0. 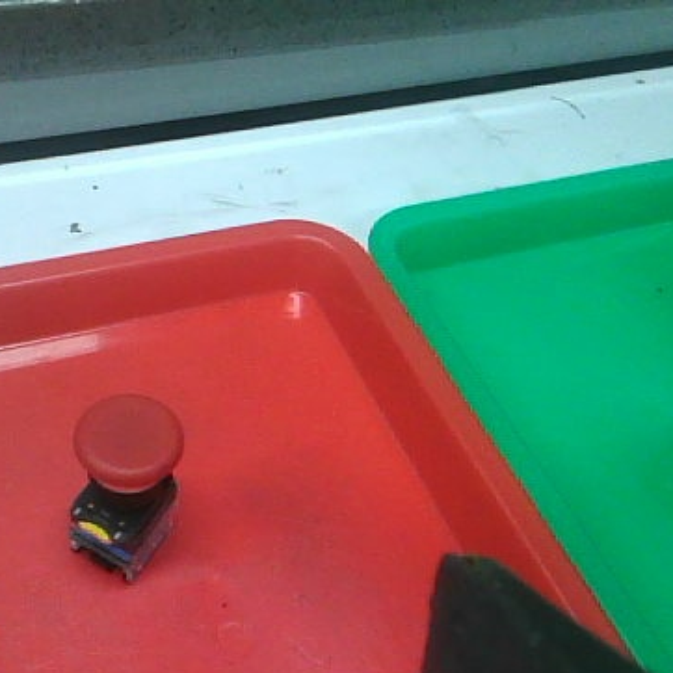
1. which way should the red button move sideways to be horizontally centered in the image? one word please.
right
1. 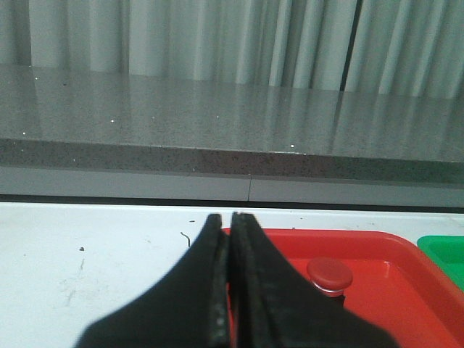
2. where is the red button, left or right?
right
